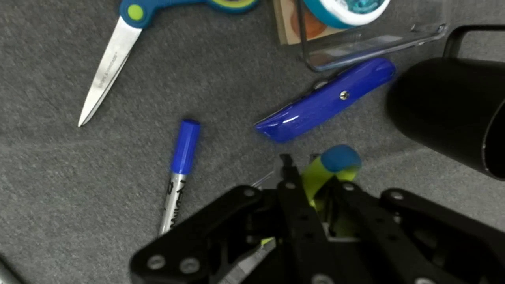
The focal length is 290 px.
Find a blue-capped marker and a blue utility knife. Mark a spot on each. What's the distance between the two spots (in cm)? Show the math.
Blue-capped marker: at (186, 148), depth ≈ 23.7 cm
Blue utility knife: at (327, 102), depth ≈ 25.7 cm
Difference across the image ≈ 12.7 cm
Depth difference = 25.7 − 23.7 = 2.0 cm
Straight-line distance = √(difference across the image² + depth difference²) = √(12.7² + 2.0²) = 12.9 cm
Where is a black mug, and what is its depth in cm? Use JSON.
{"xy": [446, 106], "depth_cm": 22.4}
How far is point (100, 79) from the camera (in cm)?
21.2
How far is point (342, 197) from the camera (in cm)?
11.9
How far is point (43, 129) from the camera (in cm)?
21.9
